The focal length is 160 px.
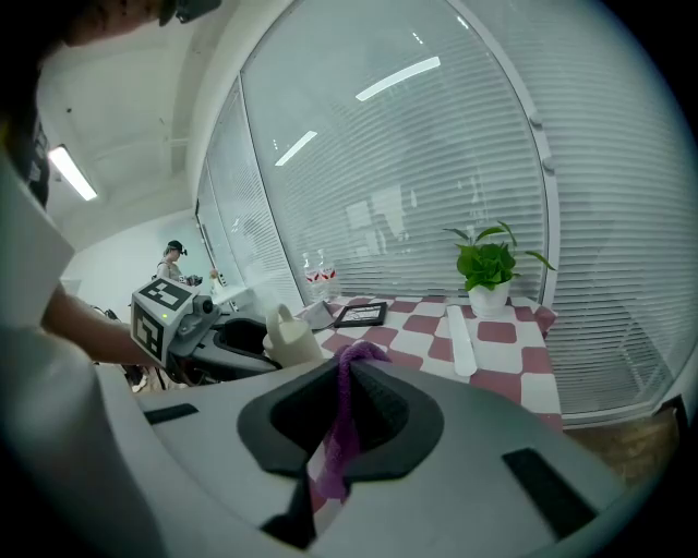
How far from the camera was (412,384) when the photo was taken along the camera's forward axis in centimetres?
6.8

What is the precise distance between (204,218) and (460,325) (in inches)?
125.74

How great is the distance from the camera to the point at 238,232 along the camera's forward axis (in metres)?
1.257

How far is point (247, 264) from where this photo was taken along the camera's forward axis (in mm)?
1379

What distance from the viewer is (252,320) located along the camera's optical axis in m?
0.214

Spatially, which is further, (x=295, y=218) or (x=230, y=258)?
(x=230, y=258)

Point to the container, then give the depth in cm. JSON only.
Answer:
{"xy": [289, 337], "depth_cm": 16.0}

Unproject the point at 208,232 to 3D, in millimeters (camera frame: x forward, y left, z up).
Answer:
(2081, 2153, 654)

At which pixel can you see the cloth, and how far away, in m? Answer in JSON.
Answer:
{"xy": [344, 421], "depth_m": 0.090}

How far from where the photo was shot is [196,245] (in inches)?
97.15

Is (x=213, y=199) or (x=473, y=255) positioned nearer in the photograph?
(x=473, y=255)

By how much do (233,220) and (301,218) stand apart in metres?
0.945

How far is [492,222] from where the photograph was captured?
335 mm

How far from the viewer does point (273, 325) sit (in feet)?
0.501

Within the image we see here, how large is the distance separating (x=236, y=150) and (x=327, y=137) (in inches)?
35.28

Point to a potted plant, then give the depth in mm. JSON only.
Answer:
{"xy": [486, 267], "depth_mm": 292}

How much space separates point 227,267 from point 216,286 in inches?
12.37

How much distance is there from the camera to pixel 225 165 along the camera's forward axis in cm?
104.8

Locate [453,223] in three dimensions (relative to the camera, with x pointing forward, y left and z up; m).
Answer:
(0.401, -0.292, 0.141)

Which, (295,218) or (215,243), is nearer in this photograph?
(295,218)
